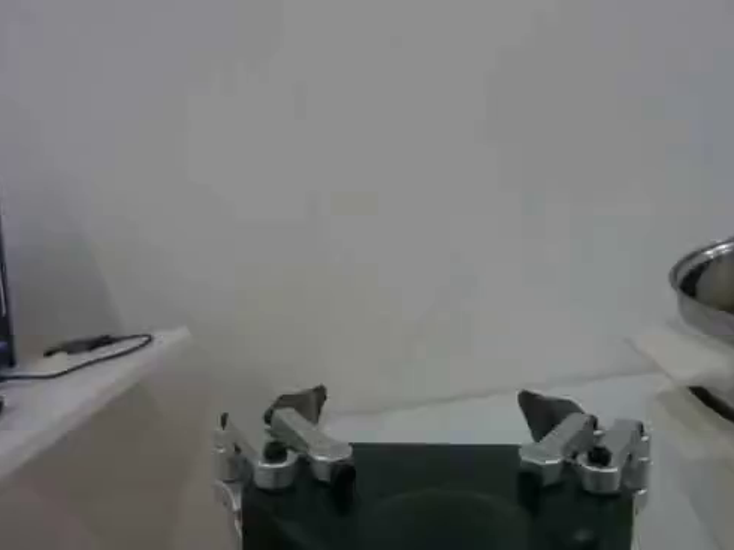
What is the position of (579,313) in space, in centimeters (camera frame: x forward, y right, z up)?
(65.4, 29.0, -5.2)

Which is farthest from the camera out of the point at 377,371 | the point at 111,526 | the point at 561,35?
the point at 111,526

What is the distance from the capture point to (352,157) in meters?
0.673

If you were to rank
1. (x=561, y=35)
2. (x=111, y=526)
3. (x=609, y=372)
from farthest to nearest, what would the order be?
(x=111, y=526), (x=609, y=372), (x=561, y=35)

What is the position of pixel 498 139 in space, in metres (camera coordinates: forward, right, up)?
(0.623, 0.170, 0.174)

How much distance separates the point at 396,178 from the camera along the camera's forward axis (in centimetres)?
66.6

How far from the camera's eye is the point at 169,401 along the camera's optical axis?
84.6 centimetres

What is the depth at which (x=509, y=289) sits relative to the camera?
2.192 feet

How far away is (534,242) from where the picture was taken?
64.5cm

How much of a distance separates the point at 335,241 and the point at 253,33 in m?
0.296

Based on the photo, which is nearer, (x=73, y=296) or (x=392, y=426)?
(x=392, y=426)

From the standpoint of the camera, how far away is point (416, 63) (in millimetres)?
623

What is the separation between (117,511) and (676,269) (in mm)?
1005

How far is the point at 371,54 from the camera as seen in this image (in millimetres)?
633

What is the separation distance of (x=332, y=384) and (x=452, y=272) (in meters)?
0.259

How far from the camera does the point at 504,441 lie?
1.935 feet

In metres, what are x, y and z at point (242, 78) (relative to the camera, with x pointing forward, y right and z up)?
(0.682, -0.168, 0.268)

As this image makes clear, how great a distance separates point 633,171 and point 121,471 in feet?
3.155

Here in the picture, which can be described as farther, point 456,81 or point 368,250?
point 368,250

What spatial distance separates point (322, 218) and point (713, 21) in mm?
531

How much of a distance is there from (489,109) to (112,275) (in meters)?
0.626

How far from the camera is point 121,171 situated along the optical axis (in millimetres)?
759

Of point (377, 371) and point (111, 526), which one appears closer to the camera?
point (377, 371)
